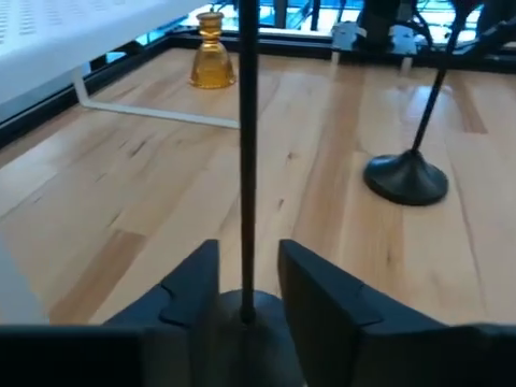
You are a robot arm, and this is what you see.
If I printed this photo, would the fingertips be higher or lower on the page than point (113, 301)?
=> In the photo, the fingertips appear higher than point (113, 301).
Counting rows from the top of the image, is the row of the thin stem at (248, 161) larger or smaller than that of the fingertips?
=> The row number is smaller for the thin stem at (248, 161).
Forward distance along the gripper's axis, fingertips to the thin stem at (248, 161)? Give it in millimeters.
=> Around 21 millimeters to go.
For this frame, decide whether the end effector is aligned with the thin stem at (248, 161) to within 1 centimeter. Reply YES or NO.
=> NO
